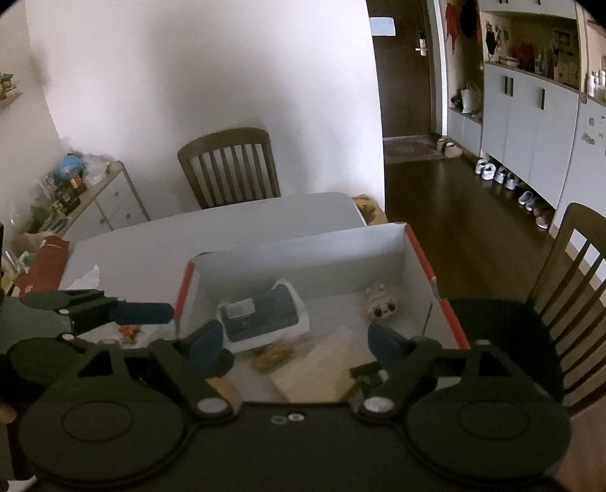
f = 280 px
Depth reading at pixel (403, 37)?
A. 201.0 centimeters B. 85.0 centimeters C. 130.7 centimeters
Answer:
A.
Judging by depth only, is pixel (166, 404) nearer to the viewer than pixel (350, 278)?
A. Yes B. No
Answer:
A.
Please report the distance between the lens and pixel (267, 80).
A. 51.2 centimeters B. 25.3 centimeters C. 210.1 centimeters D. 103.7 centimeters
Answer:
D.
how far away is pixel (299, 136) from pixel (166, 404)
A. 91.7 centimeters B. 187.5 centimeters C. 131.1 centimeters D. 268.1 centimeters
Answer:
C.
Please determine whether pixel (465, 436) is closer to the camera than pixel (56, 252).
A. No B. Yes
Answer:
B.
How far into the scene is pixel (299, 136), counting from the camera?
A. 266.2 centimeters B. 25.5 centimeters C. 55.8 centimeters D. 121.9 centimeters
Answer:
D.
